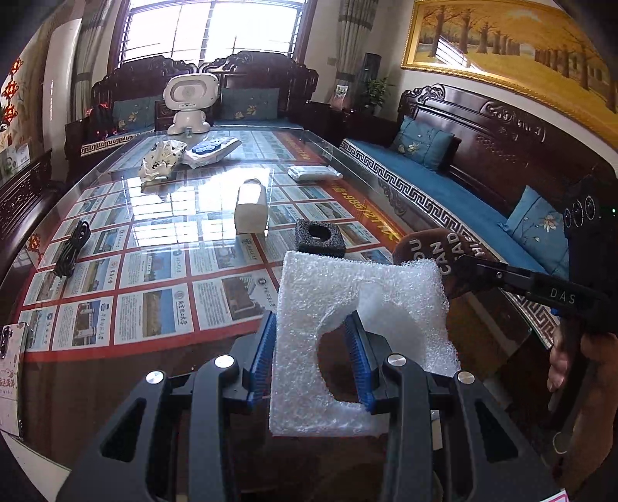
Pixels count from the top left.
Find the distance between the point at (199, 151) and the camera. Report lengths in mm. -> about 560 millimetres
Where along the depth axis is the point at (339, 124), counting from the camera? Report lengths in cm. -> about 161.8 centimetres
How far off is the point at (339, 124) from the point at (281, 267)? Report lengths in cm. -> about 168.4 centimetres
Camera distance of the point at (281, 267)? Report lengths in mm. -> about 319 millimetres
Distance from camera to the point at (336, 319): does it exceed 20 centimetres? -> no
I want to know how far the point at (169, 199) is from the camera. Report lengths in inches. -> about 16.1 inches
